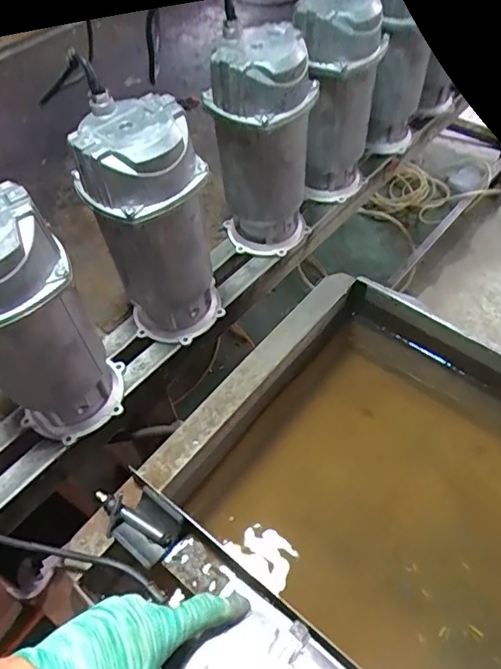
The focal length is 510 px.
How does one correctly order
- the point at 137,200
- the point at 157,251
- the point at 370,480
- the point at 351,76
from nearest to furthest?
the point at 137,200, the point at 157,251, the point at 351,76, the point at 370,480

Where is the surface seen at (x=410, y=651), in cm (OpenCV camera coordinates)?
(20.4, 40.5, 65.3)

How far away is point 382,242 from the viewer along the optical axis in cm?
202.9

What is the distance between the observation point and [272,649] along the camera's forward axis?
39.1 cm

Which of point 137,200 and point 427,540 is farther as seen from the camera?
point 427,540

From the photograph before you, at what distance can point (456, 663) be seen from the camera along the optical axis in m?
0.642

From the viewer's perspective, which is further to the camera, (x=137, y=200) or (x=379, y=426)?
(x=379, y=426)

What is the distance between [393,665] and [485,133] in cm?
215.0

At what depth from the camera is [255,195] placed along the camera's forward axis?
74.5cm

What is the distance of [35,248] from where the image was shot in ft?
1.470

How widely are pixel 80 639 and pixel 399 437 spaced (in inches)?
23.30

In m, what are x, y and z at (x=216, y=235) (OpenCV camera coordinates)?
(-0.056, -0.164, 0.845)

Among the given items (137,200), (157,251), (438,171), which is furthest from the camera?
(438,171)

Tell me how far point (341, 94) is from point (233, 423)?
48.5 cm

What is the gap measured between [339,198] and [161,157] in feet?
1.477

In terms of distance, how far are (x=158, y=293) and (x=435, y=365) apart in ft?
1.487

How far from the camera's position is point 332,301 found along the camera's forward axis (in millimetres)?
754

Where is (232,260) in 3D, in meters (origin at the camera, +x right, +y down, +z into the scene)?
(-0.030, -0.122, 0.835)

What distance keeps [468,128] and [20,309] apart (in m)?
2.226

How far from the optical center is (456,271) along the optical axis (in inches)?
74.16

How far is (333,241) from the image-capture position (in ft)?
6.659

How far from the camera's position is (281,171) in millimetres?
696

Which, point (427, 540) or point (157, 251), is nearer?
point (157, 251)
